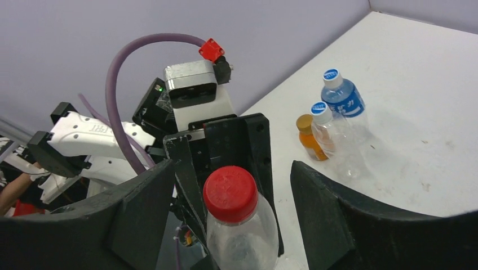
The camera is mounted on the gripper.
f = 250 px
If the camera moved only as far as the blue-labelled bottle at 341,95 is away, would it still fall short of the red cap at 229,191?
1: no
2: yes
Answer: 1: no
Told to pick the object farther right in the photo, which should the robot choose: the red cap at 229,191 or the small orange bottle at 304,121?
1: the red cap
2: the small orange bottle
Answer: 2: the small orange bottle
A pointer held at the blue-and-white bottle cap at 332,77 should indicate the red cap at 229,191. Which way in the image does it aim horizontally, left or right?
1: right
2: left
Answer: 2: left
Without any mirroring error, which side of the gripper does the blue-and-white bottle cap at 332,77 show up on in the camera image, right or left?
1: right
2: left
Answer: 1: right
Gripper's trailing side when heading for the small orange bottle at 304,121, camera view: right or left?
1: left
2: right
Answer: 1: left
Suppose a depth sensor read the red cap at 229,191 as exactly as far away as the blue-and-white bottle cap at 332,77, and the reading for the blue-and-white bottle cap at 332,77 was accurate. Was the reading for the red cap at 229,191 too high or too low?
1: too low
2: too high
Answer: 2: too high
